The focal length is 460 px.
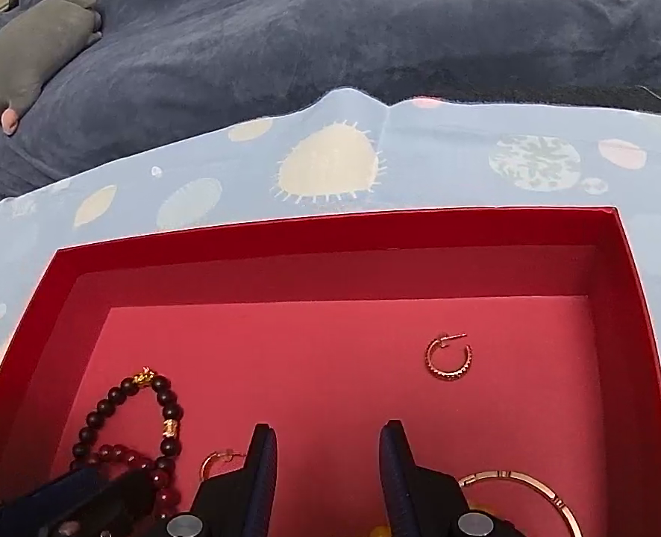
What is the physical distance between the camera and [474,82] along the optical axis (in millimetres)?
635

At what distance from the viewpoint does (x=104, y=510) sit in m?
0.120

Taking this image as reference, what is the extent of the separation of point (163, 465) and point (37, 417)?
77mm

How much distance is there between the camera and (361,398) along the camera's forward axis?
16.6 centimetres

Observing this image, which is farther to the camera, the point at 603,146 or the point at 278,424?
the point at 603,146

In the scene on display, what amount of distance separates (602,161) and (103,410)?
0.283 metres

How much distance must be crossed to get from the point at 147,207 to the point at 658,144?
32.7cm

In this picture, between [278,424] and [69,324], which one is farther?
[69,324]

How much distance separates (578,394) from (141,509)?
16.2 centimetres

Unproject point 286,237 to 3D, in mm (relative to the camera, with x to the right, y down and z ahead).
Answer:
(-17, -12, 183)

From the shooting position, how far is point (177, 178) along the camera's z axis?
0.310 m

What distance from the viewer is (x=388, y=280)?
18.5 centimetres

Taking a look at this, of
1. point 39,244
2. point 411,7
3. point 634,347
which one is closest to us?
point 634,347

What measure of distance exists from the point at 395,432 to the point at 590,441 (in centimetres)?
7.8

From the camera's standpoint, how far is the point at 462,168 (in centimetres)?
23.8

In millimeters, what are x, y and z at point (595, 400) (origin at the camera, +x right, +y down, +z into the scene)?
(94, 44, 139)

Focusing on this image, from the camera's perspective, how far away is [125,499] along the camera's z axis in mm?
133

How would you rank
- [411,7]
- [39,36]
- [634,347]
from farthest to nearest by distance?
[39,36], [411,7], [634,347]

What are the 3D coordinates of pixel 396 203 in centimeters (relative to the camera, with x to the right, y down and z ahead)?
(3.3, -3.3, 23.2)

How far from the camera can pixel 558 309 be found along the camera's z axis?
167mm

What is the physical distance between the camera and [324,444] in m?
0.157

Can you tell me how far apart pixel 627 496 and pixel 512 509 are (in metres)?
0.038

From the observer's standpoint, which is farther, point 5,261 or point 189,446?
point 5,261
